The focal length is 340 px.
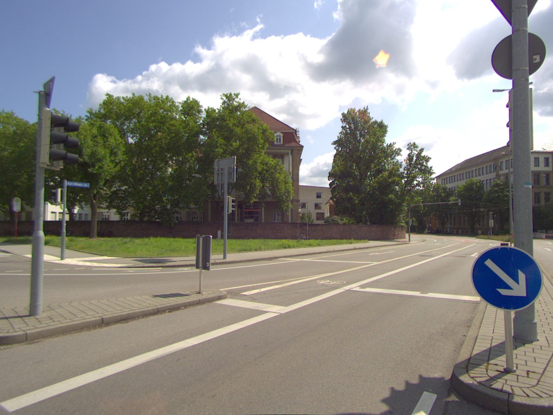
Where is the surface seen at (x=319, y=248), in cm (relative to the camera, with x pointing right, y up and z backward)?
(308, -282, -2437)

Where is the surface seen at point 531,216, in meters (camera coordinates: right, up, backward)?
(59.24, -2.03, -77.11)

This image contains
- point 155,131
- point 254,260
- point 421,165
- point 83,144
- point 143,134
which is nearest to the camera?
point 254,260

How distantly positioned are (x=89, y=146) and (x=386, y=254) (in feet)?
84.9

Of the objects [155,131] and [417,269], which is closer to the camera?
[417,269]

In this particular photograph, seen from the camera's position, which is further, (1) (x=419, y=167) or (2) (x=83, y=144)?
(1) (x=419, y=167)

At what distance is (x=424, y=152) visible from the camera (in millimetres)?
56781

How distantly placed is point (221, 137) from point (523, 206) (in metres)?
71.9

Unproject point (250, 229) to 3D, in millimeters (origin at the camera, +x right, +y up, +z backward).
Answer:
(-3494, -2903, -46781)

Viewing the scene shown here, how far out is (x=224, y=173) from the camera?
58.9ft

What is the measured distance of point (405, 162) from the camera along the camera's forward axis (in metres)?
56.7

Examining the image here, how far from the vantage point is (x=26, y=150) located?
44655mm

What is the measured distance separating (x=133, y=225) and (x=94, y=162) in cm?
2123

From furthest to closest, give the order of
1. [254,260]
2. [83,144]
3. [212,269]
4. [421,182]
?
[421,182] > [83,144] > [254,260] > [212,269]

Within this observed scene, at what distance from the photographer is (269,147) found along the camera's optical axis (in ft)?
188

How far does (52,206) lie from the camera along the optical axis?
69440 mm

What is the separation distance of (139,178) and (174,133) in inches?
353

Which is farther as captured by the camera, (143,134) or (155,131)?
(155,131)

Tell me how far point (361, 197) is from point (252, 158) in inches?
834

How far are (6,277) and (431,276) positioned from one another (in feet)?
39.8

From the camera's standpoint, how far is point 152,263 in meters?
14.6

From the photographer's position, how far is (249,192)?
43.0m

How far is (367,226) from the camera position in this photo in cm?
5114
